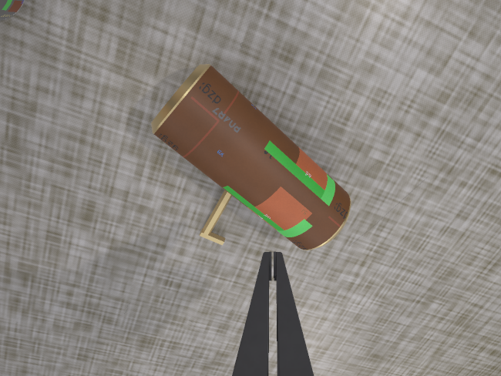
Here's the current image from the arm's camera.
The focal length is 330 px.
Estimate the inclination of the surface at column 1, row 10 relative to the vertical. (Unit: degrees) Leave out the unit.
0
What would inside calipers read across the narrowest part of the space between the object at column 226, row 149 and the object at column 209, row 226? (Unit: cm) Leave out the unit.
1.2
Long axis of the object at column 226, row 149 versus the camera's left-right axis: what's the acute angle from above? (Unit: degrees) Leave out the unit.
42
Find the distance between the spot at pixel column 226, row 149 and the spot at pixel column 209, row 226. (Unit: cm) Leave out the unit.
9.5
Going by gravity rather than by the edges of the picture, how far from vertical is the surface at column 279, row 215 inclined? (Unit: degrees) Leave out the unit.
68
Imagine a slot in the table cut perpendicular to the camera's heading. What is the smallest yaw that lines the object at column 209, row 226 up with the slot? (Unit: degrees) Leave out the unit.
62
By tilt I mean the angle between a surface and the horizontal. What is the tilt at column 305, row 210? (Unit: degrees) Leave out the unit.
9
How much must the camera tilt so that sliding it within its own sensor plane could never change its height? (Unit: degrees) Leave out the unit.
26
